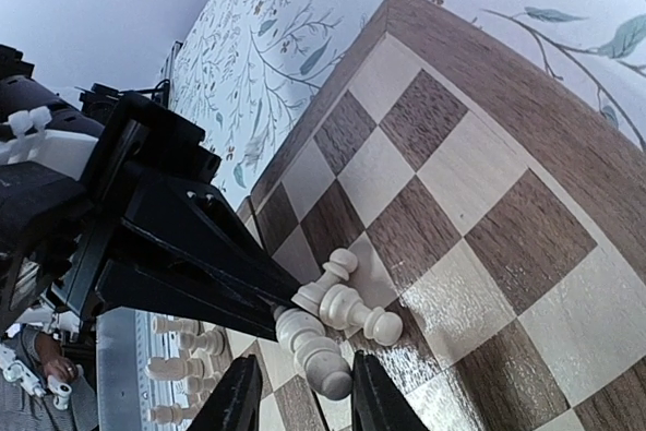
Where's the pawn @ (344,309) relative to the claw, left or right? right
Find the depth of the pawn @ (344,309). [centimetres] 12.2 cm
